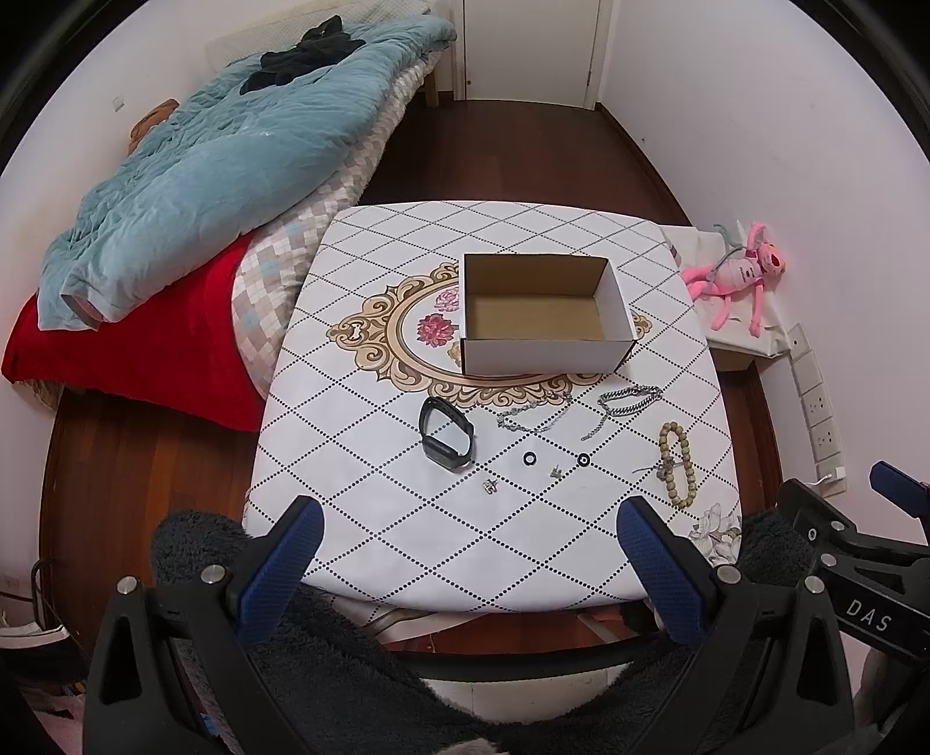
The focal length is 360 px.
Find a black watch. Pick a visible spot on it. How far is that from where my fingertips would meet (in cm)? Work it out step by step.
Where the fingertips would meet: at (467, 487), depth ≈ 13.1 cm
Black watch: at (443, 455), depth ≈ 33.5 cm
Ahead = object depth - fingertip depth = 33.5 - 13.1 = 20.4 cm
Right of the fingertips ≈ -2.3 cm
Down from the fingertips ≈ 2.3 cm
Straight-line distance = √(ahead² + right² + down²) = √(20.4² + (-2.3)² + 2.3²) = 20.7 cm
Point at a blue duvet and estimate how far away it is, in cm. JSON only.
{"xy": [231, 158], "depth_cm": 36.7}
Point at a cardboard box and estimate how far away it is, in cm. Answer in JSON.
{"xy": [530, 313], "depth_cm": 41.5}
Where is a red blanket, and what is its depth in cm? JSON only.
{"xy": [172, 352], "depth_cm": 44.6}
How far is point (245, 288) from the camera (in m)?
0.408
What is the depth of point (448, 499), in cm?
32.8
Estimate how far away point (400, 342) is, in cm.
40.1
